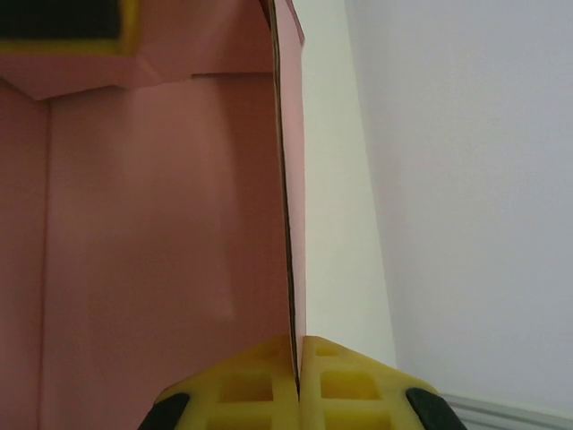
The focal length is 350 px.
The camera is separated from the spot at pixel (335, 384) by 7.2 cm.
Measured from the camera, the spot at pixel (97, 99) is 16.3 cm away.
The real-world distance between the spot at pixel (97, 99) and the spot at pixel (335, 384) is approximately 16.2 cm.
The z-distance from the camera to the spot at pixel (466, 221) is 47.1 cm.
